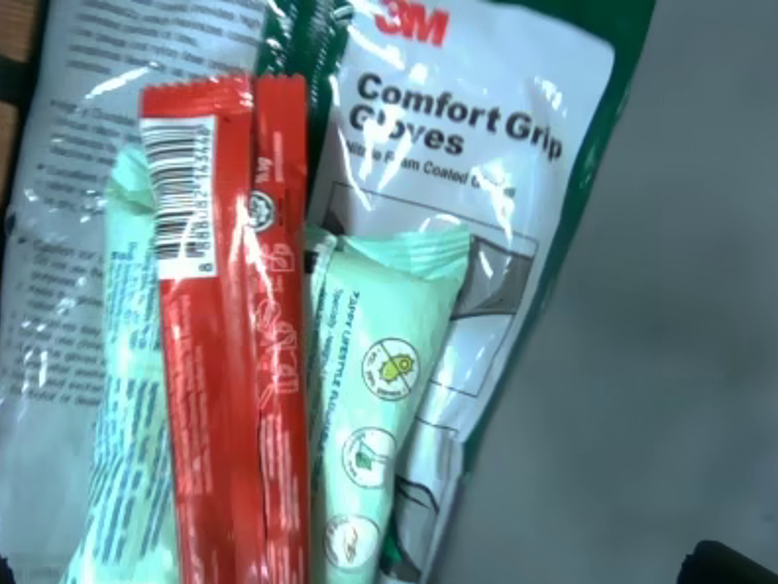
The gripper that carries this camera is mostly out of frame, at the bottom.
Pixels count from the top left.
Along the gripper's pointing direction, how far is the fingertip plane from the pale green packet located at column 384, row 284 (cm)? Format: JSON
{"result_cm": 5.4}
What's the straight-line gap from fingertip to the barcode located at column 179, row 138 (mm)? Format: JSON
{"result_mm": 88}
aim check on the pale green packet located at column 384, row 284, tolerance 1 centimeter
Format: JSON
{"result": false}
